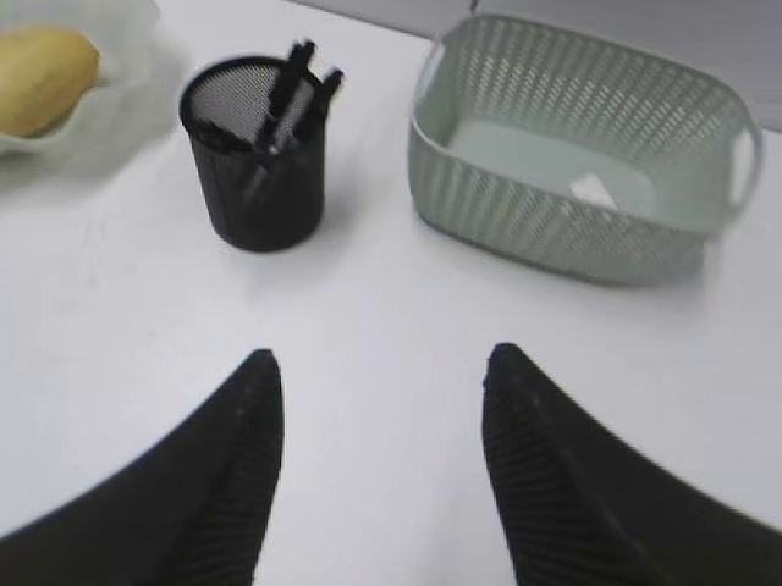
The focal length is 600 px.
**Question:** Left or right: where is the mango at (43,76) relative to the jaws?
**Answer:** left

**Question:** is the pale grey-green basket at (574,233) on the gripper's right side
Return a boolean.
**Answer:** True

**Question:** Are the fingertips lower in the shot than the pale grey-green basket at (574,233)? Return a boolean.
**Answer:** True

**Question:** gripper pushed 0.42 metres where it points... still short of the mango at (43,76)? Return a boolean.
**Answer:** False

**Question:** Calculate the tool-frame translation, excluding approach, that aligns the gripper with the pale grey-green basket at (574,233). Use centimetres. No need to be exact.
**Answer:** 11 right, 5 down

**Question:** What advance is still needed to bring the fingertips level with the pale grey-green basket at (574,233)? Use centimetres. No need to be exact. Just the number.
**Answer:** 22

